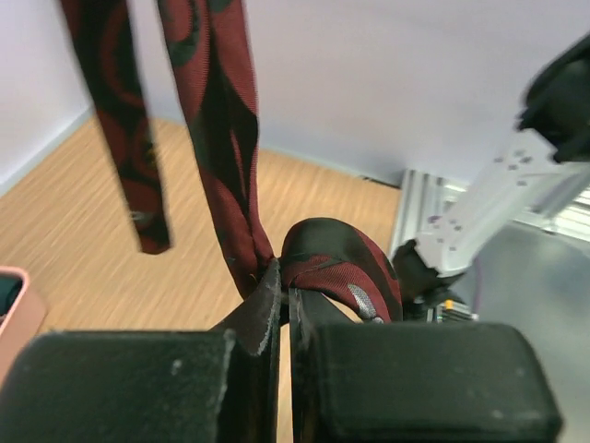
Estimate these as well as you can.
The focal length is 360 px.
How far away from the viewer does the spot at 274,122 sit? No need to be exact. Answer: 79 centimeters
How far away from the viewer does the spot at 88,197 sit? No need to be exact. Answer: 67 centimeters
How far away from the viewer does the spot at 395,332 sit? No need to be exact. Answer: 4 centimeters
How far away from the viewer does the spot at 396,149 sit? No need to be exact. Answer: 75 centimeters
